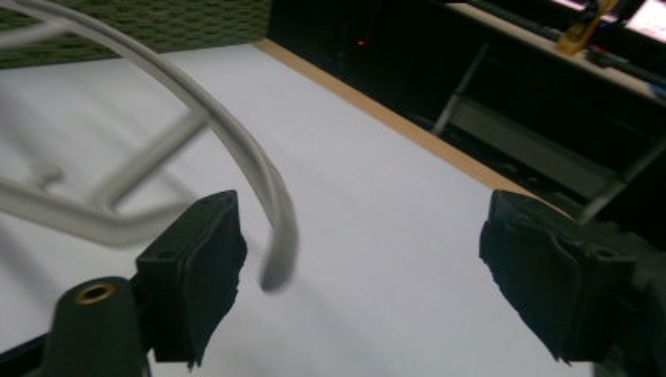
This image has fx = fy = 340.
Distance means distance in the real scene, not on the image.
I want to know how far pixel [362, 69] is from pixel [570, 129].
About 42.0 inches
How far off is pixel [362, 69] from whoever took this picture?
About 75.9 inches
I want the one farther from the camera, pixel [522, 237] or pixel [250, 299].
Pixel [250, 299]
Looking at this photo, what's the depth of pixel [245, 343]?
About 7.7 inches
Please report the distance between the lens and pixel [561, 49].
About 41.5 inches
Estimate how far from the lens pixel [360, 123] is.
About 17.5 inches
